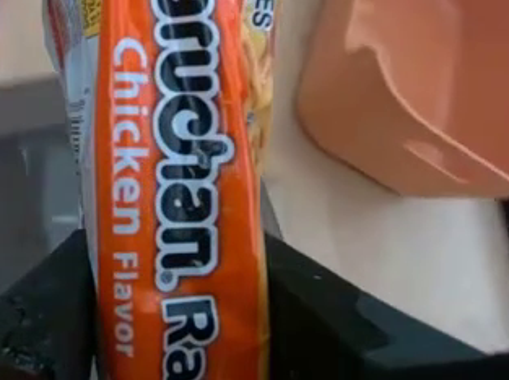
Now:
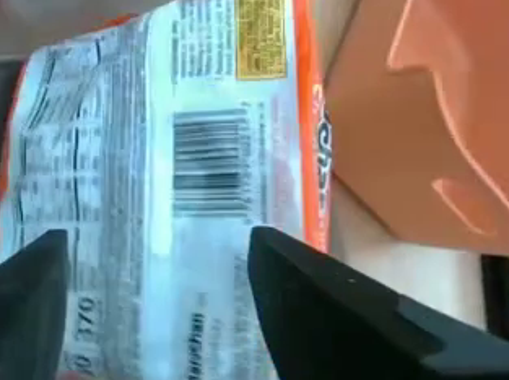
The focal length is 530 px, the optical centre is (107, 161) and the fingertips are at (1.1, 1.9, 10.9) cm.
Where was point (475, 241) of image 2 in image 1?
[461, 189]
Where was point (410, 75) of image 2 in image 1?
[360, 55]
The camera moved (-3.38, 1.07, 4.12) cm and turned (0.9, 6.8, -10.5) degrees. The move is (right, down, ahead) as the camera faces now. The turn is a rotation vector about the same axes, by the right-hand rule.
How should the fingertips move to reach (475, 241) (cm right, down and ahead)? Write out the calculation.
Same point in image 1: (461, 189)
Lens distortion: small
Without the rotation = (461, 189) rotated by (-0.9, -6.8, 10.5) degrees = (366, 250)
Shift in x = 366 - 475 = -109 px
Pixels from centre = 366 - 107 = 259 px
Depth = (focal length * move right - pixels from centre * move ahead) / shift = (530 * (-3.38) - 259 * 4.12) / (-109) = (-1791.4 - 1067.08) / (-109) = -2858.48 / (-109) = 26.2 cm
Right of the camera ~ 18.4 cm
Down from the camera ~ 4.0 cm
Offset = (right, down, depth) - fingertips = (18.4, 4.0, 26.2) - (1.1, 1.9, 10.9) = (17.3, 2.1, 15.3) cm
Would closing now pinch that exact spot? no
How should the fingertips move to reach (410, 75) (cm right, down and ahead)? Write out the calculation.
Same point in image 1: (360, 55)
Lens distortion: small
Without the rotation = (360, 55) rotated by (-0.9, -6.8, 10.5) degrees = (300, 108)
Shift in x = 300 - 410 = -110 px
Pixels from centre = 300 - 107 = 193 px
Depth = (focal length * move right - pixels from centre * move ahead) / shift = (530 * (-3.38) - 193 * 4.12) / (-110) = (-1791.4 - 795.16) / (-110) = -2586.56 / (-110) = 23.5 cm
Right of the camera ~ 13.6 cm
Down from the camera ~ -3.9 cm
Offset = (right, down, depth) - fingertips = (13.6, -3.9, 23.5) - (1.1, 1.9, 10.9) = (12.5, -5.8, 12.6) cm
Would closing now pinch that exact spot? no
